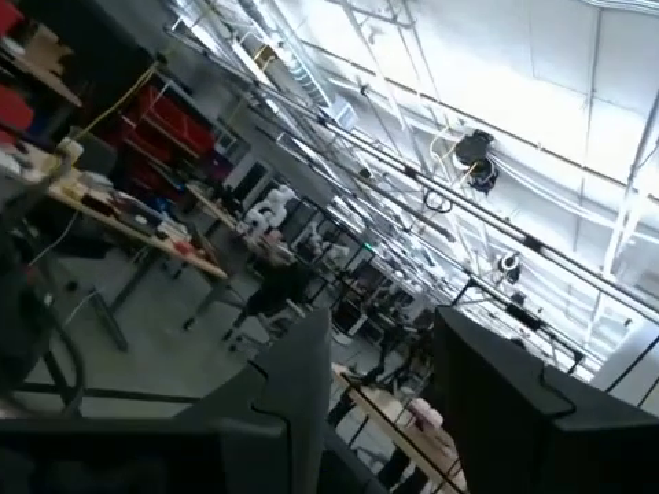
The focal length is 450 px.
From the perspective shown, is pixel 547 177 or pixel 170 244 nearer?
pixel 170 244

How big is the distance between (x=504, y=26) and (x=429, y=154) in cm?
214.3

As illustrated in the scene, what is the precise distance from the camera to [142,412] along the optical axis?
8.275 feet

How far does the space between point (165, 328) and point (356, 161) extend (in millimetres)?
2919

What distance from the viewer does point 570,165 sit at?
3418 millimetres

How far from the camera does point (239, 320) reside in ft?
15.000

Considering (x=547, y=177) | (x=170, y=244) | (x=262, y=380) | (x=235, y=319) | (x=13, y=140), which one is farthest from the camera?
(x=235, y=319)

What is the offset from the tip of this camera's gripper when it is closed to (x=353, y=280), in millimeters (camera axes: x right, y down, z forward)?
(255, 354, 4816)

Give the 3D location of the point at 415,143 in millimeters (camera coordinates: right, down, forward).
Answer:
(932, -1124, 4804)

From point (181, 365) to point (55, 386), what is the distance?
1.172 metres

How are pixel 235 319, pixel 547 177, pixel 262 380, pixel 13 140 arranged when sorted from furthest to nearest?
pixel 235 319 → pixel 547 177 → pixel 13 140 → pixel 262 380

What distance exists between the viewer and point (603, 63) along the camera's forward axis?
2.444 meters

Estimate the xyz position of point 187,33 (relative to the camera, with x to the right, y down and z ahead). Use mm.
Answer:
(-1624, -2440, 5081)

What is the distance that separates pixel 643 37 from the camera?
215.1 cm

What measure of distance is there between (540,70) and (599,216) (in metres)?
1.465

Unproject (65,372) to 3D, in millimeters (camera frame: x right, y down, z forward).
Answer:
(-1410, 670, 2369)

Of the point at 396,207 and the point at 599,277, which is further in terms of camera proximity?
the point at 396,207

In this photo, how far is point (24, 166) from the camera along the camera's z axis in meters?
2.145

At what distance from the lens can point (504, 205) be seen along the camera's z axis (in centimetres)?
466.3

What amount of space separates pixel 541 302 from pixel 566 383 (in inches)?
203.82

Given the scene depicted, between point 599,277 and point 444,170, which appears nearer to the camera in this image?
point 599,277

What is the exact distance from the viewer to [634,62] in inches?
90.44

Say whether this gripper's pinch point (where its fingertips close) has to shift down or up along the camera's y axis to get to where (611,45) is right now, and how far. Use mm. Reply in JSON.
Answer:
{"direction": "up", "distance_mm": 1087}

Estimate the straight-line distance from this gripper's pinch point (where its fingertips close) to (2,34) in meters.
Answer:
2.374

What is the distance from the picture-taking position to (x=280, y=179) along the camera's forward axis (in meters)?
5.343

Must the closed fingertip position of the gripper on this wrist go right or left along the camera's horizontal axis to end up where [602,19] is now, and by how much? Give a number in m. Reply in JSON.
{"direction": "right", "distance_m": 1.383}

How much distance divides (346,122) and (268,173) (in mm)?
1114
